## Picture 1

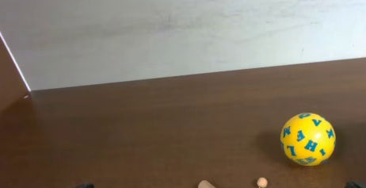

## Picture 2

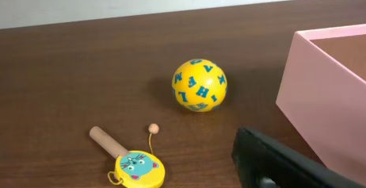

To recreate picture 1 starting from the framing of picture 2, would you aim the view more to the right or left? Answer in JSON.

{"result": "left"}

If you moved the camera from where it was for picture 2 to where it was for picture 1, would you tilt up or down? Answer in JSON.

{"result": "up"}

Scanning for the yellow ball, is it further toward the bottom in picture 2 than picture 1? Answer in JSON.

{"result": "no"}

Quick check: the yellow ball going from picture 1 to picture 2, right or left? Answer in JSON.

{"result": "left"}

